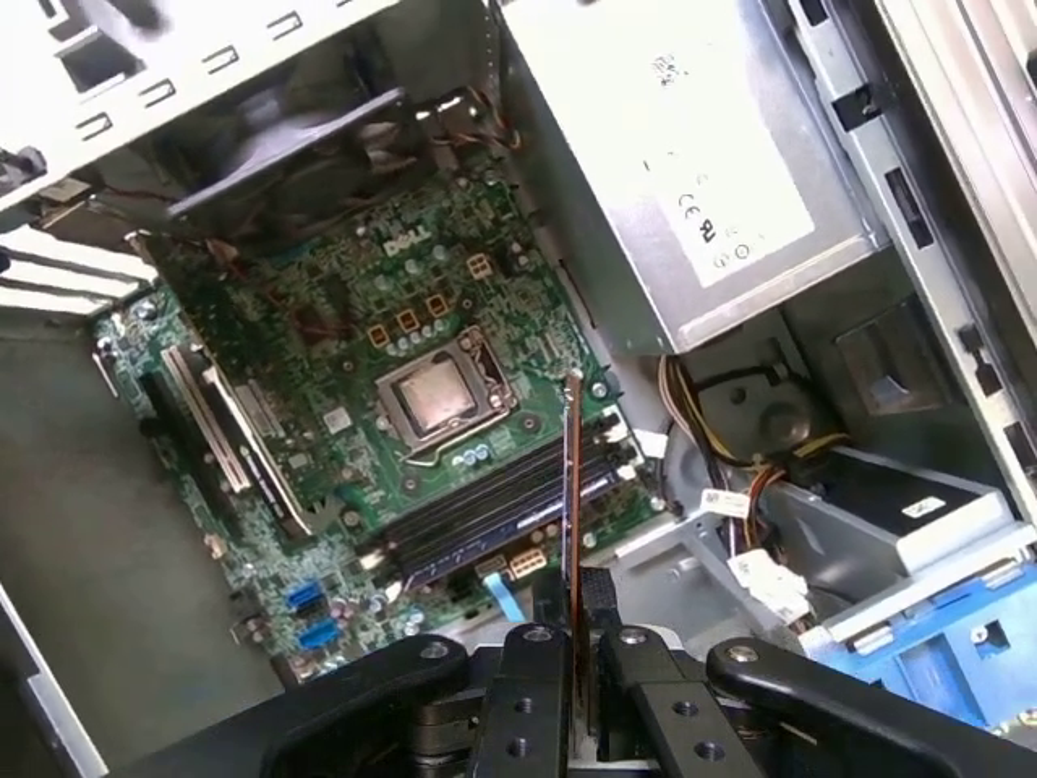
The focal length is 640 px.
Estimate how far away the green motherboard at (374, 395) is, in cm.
36.2
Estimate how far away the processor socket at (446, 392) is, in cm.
35.1
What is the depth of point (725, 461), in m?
0.359
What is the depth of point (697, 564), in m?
0.359
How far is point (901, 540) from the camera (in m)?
0.220
